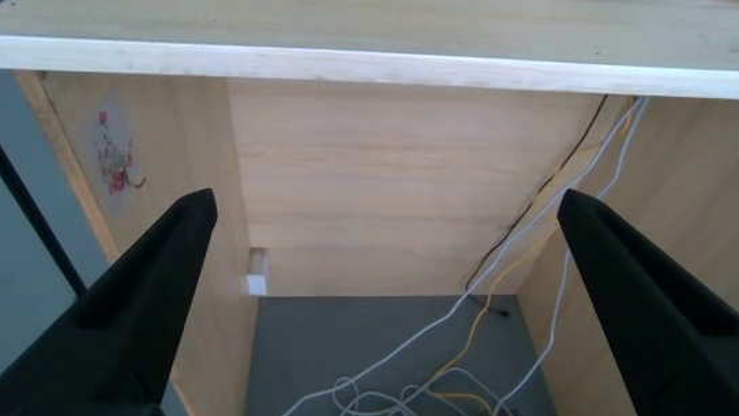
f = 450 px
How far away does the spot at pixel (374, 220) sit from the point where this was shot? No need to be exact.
I'd estimate 1.02 metres.
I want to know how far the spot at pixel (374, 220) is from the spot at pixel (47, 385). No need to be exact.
0.96 metres
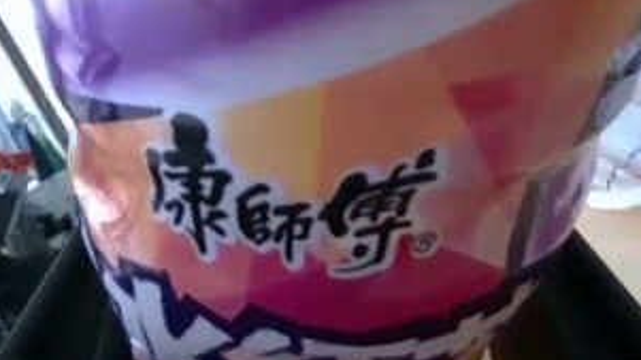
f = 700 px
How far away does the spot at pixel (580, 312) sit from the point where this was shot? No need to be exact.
I'd estimate 0.09 metres.
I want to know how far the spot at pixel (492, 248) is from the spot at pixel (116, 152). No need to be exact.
0.04 metres
